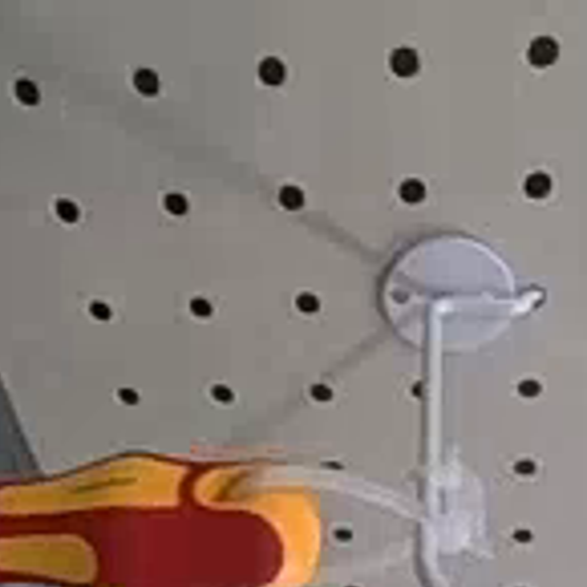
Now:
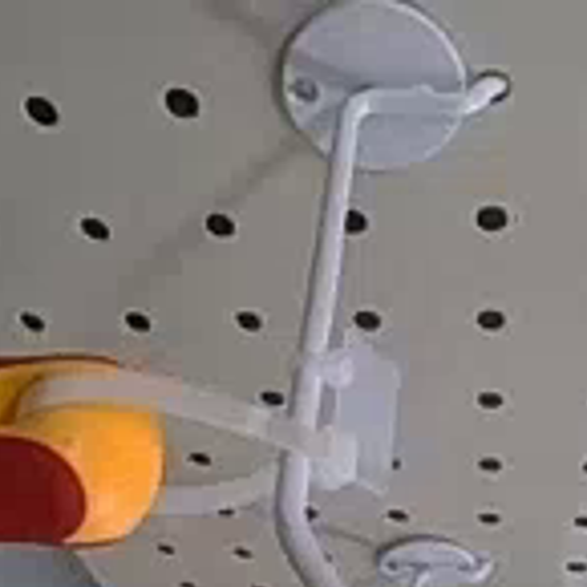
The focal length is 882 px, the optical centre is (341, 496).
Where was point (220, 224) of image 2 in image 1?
[322, 392]
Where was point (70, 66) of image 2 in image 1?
[227, 276]
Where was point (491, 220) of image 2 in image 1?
[529, 389]
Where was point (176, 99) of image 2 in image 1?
[304, 300]
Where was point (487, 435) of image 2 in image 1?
[521, 566]
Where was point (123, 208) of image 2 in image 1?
[248, 378]
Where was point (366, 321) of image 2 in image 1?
hidden
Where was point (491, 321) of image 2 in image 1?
[525, 469]
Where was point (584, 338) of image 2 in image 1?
out of view
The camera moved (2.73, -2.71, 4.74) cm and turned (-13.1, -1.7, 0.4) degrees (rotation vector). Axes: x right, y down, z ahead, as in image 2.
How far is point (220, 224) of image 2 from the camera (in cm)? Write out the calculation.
In image 1: (322, 392)
Lens distortion: small
Corrected for the turn = (322, 392) rotated by (13.1, 1.7, -0.4) degrees = (346, 178)
Disparity in x = 346 - 220 = 126 px
Pixels from centre = 346 - 341 = 5 px
Depth = (focal length * move right - pixels from centre * move ahead) / disparity = (882 * 2.73 - 5 * 4.74) / 126 = (2407.86 - 23.7) / 126 = 2384.16 / 126 = 18.9 cm
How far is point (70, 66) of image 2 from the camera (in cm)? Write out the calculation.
In image 1: (227, 276)
Lens distortion: small
Corrected for the turn = (227, 276) rotated by (13.1, 1.7, -0.4) degrees = (242, 47)
Disparity in x = 242 - 70 = 172 px
Pixels from centre = 242 - 341 = -99 px
Depth = (focal length * move right - pixels from centre * move ahead) / disparity = (882 * 2.73 - (-99) * 4.74) / 172 = (2407.86 - (-469.26)) / 172 = 2877.12 / 172 = 16.7 cm
